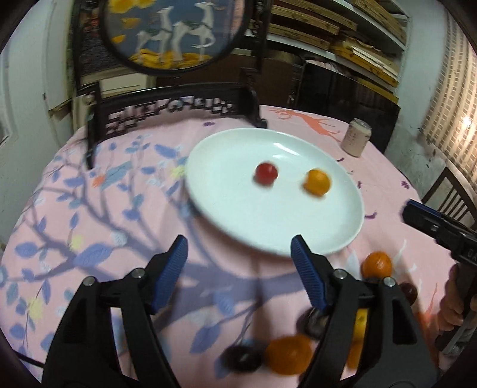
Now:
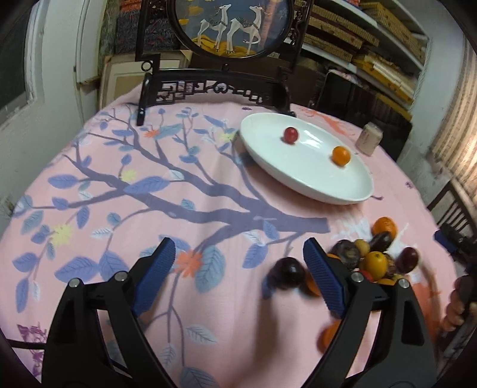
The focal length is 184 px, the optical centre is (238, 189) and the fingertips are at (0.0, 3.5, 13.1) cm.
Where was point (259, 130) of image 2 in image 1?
[212, 161]
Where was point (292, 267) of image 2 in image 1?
[243, 357]
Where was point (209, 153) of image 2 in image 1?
[154, 202]
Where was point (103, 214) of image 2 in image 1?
[61, 289]
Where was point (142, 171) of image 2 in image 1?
[87, 236]
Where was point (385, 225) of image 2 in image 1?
[377, 267]
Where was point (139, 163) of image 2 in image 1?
[85, 224]
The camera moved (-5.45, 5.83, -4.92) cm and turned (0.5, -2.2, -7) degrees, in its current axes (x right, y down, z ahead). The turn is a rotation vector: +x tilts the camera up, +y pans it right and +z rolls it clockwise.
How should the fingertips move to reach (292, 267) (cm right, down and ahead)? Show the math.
In image 1: (243, 357)
Lens distortion: too large to triangulate
Depth by eye ≈ 13.7 cm
Right of the camera ≈ 4.4 cm
Down from the camera ≈ 6.4 cm
Offset = (right, down, depth) - fingertips = (4.4, 6.4, 13.7) - (0.0, 3.5, 13.1) = (4.4, 2.9, 0.6) cm
Between the fingers? no
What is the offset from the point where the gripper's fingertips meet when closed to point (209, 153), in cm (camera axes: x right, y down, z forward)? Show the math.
In image 1: (154, 202)
Lens distortion: too large to triangulate
Depth by eye ≈ 26.2 cm
Right of the camera ≈ -4.3 cm
Down from the camera ≈ -5.2 cm
Offset = (right, down, depth) - fingertips = (-4.3, -5.2, 26.2) - (0.0, 3.5, 13.1) = (-4.3, -8.7, 13.1) cm
Between the fingers? no
